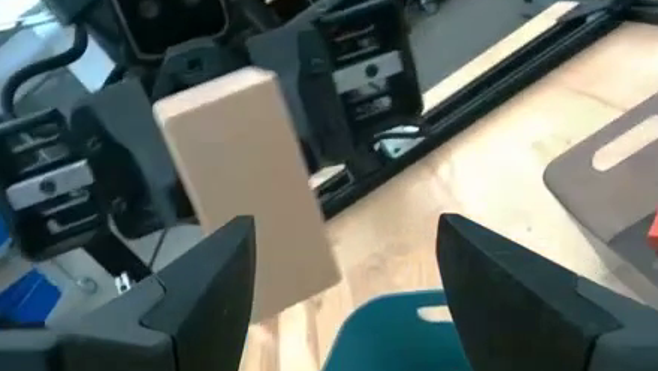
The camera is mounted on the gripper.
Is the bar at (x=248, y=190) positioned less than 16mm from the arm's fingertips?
no
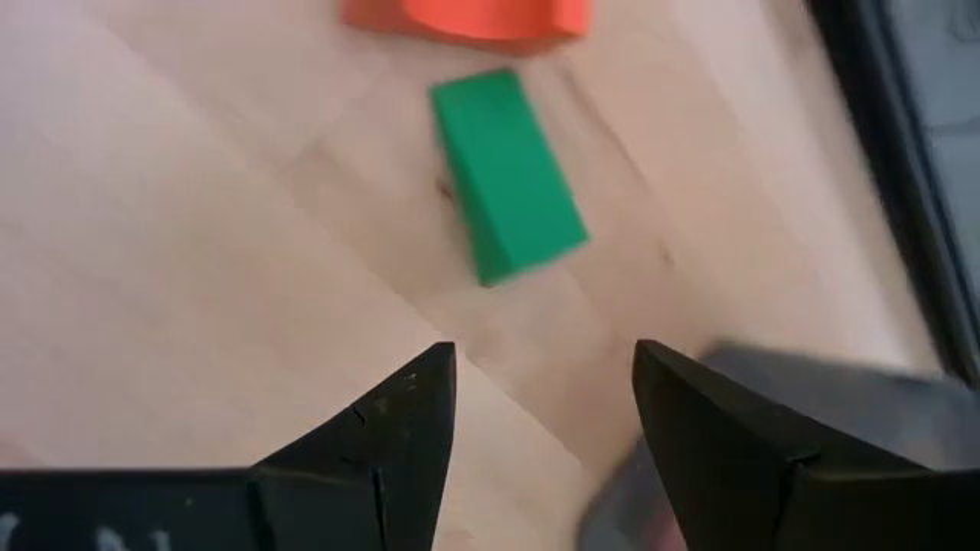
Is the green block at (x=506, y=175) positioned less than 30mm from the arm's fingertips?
no
